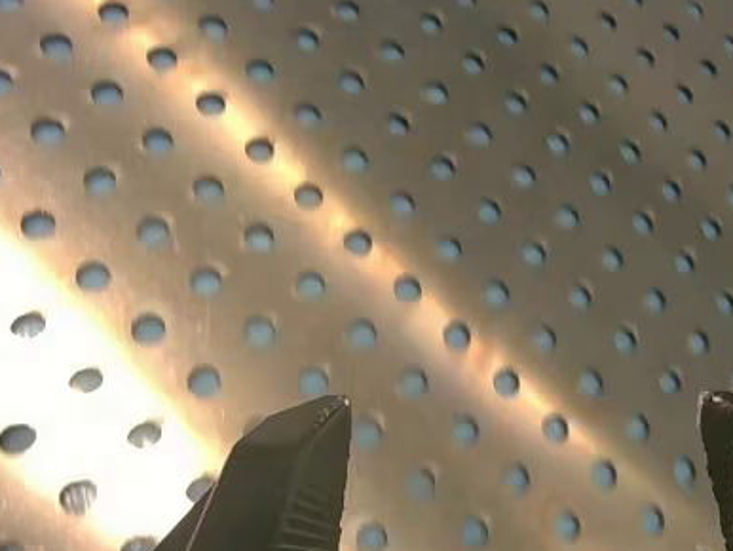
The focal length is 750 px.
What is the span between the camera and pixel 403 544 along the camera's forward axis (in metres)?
0.173

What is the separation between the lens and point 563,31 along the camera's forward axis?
0.249m

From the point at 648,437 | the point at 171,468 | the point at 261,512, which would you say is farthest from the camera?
the point at 648,437

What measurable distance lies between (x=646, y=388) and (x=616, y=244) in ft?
0.148

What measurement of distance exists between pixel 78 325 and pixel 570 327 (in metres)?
0.127

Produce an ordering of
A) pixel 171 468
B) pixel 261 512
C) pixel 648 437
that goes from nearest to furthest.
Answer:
pixel 261 512 → pixel 171 468 → pixel 648 437

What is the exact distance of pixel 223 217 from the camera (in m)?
0.193

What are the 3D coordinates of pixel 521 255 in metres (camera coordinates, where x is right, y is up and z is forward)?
(0.045, 0.006, 0.213)

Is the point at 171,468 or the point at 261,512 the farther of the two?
the point at 171,468

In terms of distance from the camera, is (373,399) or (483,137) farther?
(483,137)

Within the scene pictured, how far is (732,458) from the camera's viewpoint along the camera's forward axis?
0.291 ft

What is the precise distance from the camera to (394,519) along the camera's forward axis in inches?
6.87

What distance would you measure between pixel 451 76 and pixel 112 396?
13.3 cm

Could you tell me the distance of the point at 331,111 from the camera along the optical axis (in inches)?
8.41

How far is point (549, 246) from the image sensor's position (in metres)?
0.216

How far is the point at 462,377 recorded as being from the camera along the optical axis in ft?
0.634

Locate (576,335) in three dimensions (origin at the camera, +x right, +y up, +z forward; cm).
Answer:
(6.0, -1.7, 20.7)

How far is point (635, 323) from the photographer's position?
0.214m

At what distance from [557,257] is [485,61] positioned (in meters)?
0.067

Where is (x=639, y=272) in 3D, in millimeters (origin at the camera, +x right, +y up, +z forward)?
(83, 1, 221)

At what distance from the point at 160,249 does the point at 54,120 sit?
4.1 cm

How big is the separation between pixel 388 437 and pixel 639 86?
15.1 cm

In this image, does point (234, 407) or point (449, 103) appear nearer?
point (234, 407)
